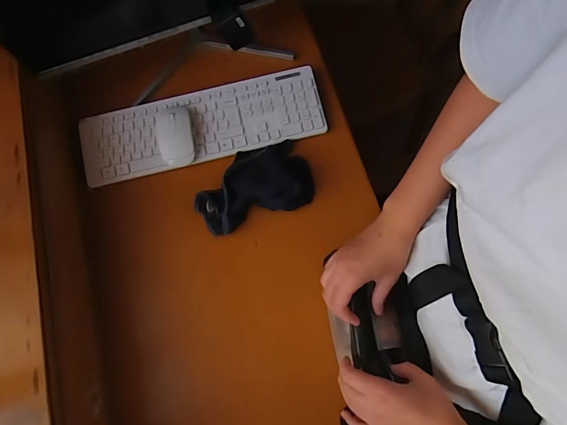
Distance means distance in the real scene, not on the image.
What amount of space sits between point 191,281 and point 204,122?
0.939ft

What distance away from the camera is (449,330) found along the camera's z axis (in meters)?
0.38

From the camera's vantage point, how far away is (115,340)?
2.030 ft

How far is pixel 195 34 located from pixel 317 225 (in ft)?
1.35

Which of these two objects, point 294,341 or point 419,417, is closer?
point 419,417

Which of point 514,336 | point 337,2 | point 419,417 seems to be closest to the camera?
point 514,336

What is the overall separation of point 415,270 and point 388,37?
3.338ft

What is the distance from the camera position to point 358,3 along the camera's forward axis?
115.5cm

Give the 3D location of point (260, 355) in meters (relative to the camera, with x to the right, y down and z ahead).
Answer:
(-0.039, 0.244, 0.620)

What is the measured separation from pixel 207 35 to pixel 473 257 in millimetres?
587

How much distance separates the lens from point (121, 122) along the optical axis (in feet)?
2.15

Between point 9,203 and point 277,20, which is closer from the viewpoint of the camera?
point 9,203

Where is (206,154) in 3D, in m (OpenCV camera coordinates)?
(-0.136, -0.102, 0.639)

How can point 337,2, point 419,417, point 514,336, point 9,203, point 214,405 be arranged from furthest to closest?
point 337,2
point 214,405
point 9,203
point 419,417
point 514,336

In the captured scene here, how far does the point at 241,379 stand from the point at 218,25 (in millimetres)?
601

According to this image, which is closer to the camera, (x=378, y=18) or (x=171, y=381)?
(x=171, y=381)

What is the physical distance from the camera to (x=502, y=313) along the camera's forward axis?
0.28m

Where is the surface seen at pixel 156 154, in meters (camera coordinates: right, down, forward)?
(-0.226, -0.103, 0.642)

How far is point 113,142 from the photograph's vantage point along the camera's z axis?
646 mm

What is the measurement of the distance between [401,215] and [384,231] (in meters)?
0.03

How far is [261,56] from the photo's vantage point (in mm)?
688

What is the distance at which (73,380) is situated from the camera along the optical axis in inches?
19.40

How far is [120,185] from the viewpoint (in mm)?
643
